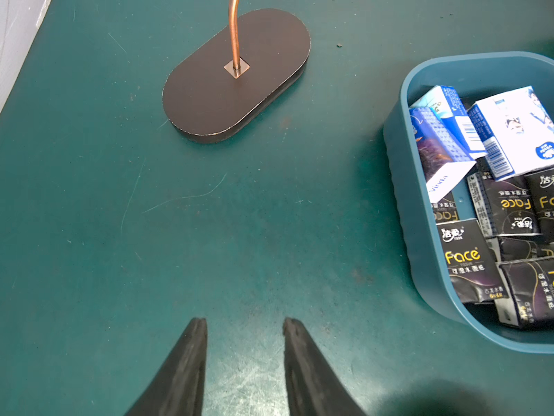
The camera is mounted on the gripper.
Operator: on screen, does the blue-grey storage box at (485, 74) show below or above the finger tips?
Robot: The blue-grey storage box at (485, 74) appears above the finger tips in the picture.
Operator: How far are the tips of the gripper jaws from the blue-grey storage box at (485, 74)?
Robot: The blue-grey storage box at (485, 74) sits 329 millimeters from the gripper's fingertips.
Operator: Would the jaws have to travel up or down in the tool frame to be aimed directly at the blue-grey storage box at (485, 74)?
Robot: In the gripper's frame, the vertical direction toward the blue-grey storage box at (485, 74) is up.
